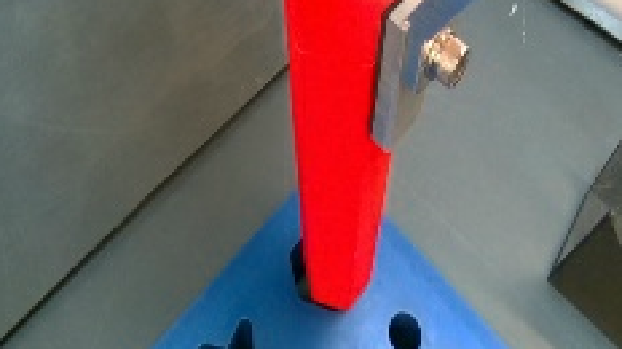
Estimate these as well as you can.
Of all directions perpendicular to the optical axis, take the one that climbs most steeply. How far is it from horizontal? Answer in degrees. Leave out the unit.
33
